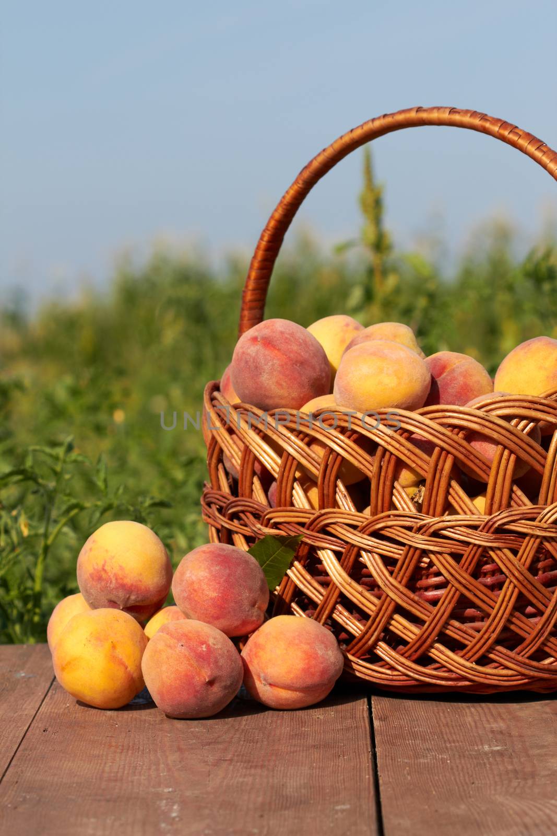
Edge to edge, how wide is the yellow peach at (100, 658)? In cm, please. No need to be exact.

6cm

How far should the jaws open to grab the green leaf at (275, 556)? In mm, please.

30mm

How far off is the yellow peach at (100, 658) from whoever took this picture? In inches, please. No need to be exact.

36in

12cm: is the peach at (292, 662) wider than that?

no

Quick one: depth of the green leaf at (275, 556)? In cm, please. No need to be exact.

96cm

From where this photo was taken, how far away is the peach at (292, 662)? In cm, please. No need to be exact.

91cm

